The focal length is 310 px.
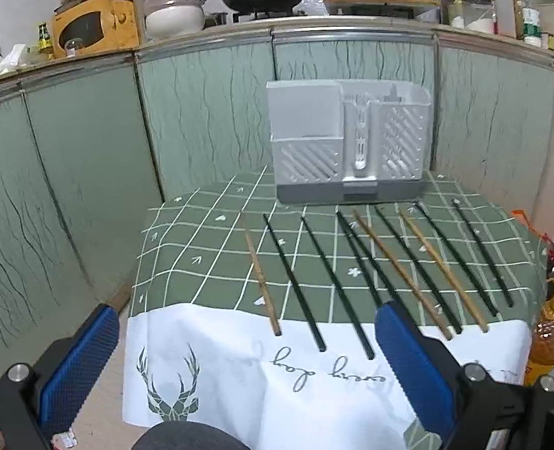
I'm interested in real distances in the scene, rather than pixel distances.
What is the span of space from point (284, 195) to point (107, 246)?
610mm

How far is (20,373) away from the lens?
0.054m

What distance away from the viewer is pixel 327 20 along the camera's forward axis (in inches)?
26.66

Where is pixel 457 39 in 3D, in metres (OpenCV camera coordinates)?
(0.488, -0.477, 0.604)

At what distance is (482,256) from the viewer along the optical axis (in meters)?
0.347

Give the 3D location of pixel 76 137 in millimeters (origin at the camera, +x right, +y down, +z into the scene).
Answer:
(-503, -224, 646)

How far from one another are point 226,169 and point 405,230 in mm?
681

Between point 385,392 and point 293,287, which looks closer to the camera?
point 385,392

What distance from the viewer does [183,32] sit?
0.765 metres

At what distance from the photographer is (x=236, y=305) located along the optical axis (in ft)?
1.031

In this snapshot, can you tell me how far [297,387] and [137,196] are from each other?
0.886 m

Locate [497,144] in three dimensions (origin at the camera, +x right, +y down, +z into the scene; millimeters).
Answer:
(655, -230, 718)

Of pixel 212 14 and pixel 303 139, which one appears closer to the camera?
pixel 303 139

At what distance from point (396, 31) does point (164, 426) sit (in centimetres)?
90.4

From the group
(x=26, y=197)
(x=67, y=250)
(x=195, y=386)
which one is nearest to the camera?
(x=195, y=386)

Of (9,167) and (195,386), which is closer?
(195,386)

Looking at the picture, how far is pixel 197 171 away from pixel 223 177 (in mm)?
94

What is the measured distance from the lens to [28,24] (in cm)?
77.1

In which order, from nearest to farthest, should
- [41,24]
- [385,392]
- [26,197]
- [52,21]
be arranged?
[385,392]
[26,197]
[41,24]
[52,21]

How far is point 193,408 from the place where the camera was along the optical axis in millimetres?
287

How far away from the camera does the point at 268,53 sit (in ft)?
2.455

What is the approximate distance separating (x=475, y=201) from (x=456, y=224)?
0.347 ft

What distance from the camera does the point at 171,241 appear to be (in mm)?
413
